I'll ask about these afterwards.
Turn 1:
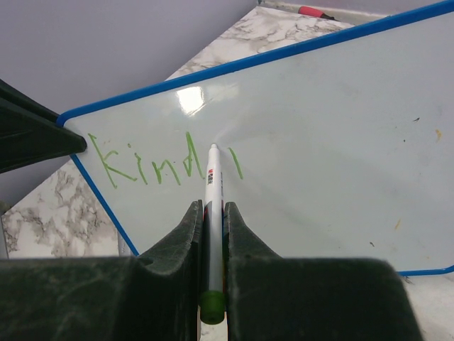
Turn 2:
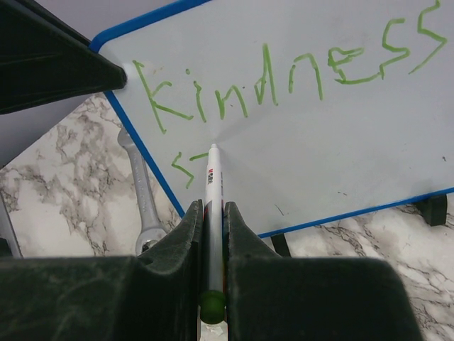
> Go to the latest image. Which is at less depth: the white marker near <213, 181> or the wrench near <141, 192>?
It's the white marker.
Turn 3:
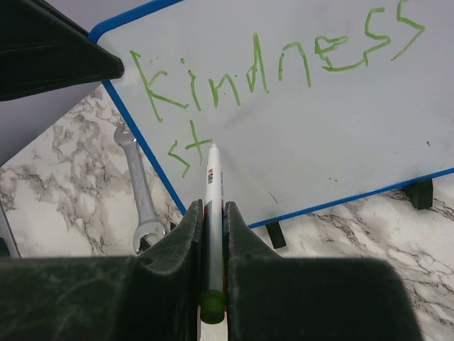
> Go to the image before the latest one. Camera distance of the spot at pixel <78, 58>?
Looks like 158 mm.
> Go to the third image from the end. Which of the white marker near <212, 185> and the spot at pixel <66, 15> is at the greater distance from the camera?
It's the spot at pixel <66, 15>.
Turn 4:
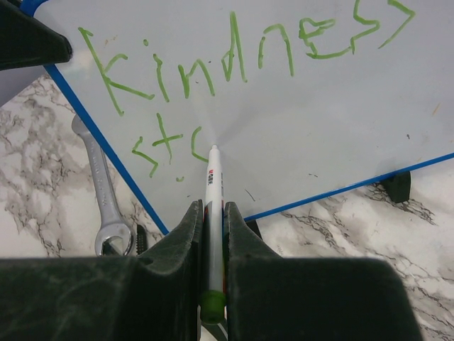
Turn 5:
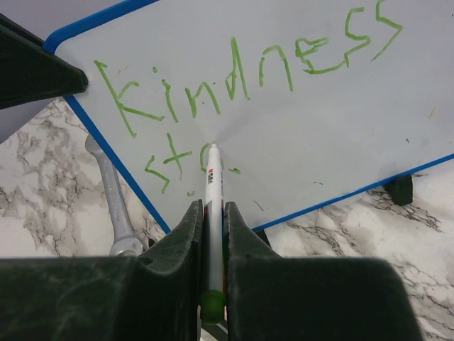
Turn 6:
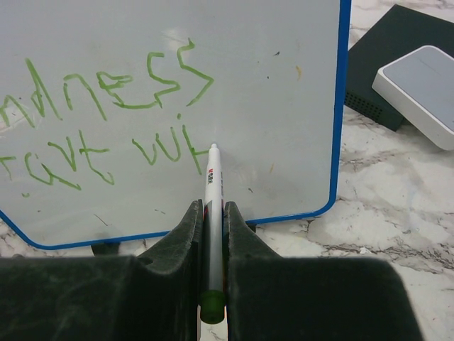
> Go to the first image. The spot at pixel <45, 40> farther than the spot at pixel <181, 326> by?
Just about 403 mm.
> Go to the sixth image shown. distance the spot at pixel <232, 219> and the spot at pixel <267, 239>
162 mm
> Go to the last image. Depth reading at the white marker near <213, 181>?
The camera is 159 mm from the white marker near <213, 181>.
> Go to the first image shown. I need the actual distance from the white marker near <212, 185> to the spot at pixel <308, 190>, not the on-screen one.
I'd say 87 mm.
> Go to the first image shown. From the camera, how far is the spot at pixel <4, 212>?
Roughly 545 mm from the viewpoint.
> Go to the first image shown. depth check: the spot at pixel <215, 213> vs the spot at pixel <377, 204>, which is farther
The spot at pixel <377, 204>, I'd say.
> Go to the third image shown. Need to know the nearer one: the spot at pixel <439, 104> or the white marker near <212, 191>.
The white marker near <212, 191> sits closer.
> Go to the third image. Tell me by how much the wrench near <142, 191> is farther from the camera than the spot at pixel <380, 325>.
I'd say 331 mm.
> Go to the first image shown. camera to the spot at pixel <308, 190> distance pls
Depth: 210 mm.
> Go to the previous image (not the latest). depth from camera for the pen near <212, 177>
Estimated at 164 mm.
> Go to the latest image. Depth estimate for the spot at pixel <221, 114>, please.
Around 195 mm.
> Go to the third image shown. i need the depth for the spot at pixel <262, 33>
Its depth is about 180 mm.
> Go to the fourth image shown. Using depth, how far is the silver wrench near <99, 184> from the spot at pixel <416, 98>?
I get 327 mm.
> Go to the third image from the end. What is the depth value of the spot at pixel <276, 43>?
163 mm.
